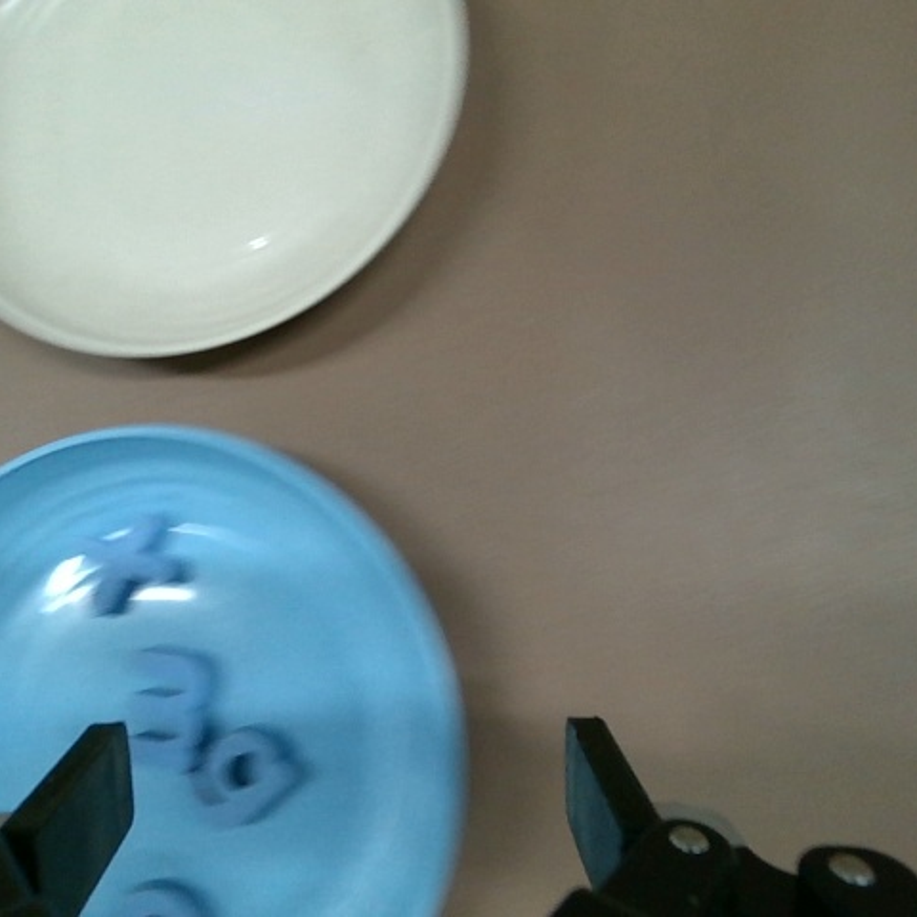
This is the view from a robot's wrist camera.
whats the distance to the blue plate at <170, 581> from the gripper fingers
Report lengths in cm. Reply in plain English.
Something like 10.0 centimeters.
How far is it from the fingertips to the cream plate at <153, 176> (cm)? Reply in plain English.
Something like 21.1 centimeters.
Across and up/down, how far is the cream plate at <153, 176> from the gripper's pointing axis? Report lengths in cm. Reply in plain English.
Shift 7.8 centimeters left and 15.1 centimeters up.
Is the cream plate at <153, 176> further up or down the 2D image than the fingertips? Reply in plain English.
The cream plate at <153, 176> is further up in the 2D image.
